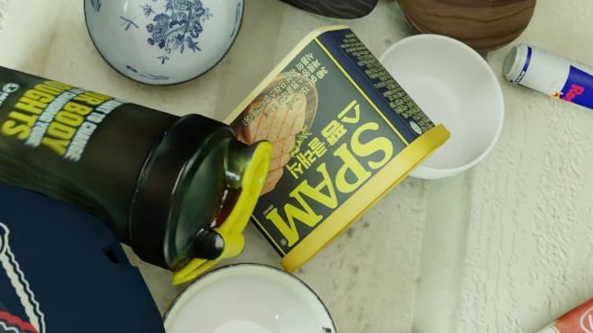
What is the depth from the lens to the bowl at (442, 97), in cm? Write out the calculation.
Edge pixels: (420, 34), (458, 174)
Actual size across the line of sight ≈ 10.8 cm
Size in the image = √((458 - 420)² + (174 - 34)²) = 145 px
Focal length ≈ 860 px
Depth = focal length × actual size / size in the image = 860 × 10.8 / 145 = 64.1 cm
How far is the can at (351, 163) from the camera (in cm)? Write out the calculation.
Edge pixels: (252, 222), (401, 88)
Actual size across the line of sight ≈ 13.4 cm
Size in the image = √((401 - 252)² + (222 - 88)²) = 200 px
Depth = focal length × actual size / size in the image = 860 × 13.4 / 200 = 57.6 cm
